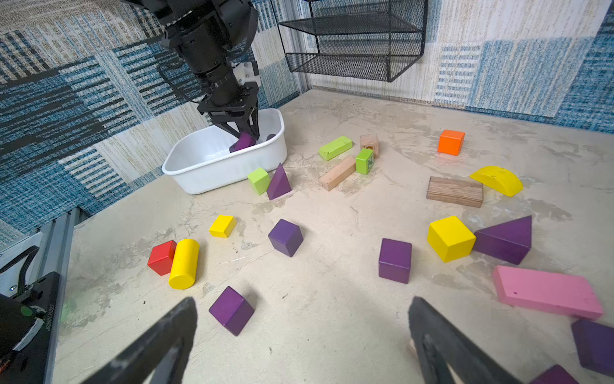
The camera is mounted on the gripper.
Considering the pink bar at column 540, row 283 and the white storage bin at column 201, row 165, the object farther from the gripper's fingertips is the white storage bin.
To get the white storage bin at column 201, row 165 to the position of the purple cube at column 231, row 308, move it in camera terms 10.7 centimetres to the right, 15.4 centimetres down and 16.1 centimetres back.
